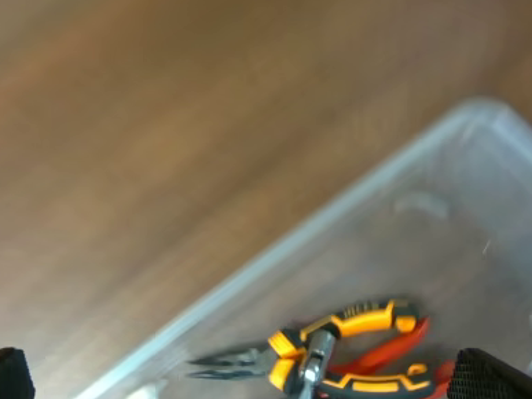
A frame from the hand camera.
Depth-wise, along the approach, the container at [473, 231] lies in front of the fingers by 8.5 in.
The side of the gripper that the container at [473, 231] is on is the right.
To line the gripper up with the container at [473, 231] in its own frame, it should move 6.6 in to the right and 3.3 in down.
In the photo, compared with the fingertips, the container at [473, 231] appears higher.
